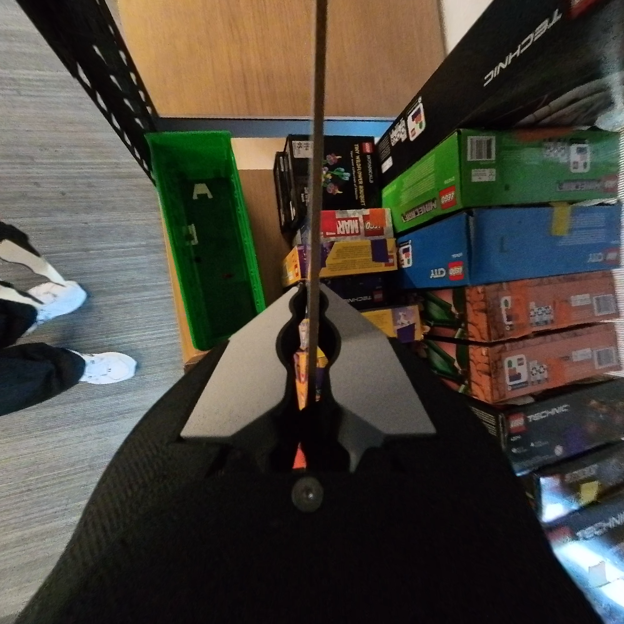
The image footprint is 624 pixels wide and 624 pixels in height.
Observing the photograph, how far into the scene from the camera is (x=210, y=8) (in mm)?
444

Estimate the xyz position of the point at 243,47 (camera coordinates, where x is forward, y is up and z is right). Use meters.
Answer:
(0.458, 0.463, -0.119)

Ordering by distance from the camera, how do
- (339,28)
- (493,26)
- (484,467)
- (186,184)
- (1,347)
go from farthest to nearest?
(1,347) > (339,28) > (186,184) > (493,26) > (484,467)

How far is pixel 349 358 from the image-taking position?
0.284 ft

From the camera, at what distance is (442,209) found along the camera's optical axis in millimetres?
286

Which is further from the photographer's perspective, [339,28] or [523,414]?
[339,28]

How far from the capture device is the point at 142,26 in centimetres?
42.0

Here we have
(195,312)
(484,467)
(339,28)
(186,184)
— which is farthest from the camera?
(339,28)

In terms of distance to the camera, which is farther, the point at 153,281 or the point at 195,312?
the point at 153,281

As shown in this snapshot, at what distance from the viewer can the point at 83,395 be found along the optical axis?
0.97m

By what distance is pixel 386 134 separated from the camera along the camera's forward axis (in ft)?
1.24

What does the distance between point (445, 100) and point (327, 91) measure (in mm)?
320

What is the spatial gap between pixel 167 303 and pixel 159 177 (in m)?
0.80

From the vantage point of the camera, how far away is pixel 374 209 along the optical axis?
371 millimetres

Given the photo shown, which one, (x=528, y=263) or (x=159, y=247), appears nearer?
(x=528, y=263)

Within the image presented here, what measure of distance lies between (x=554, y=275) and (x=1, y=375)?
3.597ft

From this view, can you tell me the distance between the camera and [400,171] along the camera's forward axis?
0.36 metres

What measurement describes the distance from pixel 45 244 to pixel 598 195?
1436mm

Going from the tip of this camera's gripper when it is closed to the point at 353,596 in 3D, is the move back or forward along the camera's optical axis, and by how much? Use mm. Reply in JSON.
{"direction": "back", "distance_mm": 114}

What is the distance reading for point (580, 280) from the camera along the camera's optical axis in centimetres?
29.8

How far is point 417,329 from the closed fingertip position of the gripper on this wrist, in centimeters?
22.9

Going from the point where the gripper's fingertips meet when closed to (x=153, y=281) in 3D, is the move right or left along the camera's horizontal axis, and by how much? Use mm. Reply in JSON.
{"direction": "left", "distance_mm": 616}

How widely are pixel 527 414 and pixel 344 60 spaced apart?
658mm

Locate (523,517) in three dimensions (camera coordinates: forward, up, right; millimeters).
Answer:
(50, -39, 41)

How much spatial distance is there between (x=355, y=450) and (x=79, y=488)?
4.556 ft

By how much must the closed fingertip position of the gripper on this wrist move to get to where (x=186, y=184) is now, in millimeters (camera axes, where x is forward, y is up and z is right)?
(282, 199, -207)

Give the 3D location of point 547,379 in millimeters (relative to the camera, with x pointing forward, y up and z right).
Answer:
(287, -74, 259)
